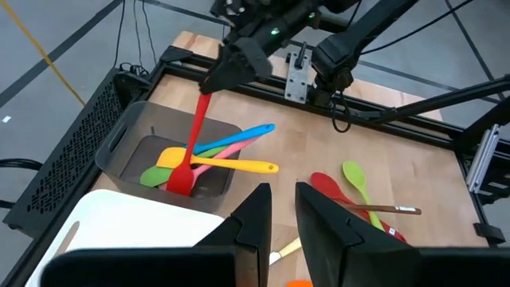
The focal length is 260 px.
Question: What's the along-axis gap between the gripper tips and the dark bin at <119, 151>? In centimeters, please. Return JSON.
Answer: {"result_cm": 29.6}

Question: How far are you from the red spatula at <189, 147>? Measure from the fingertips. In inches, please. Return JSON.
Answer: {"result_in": 11.9}

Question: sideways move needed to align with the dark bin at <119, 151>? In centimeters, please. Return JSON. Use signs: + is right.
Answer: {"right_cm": -23.6}

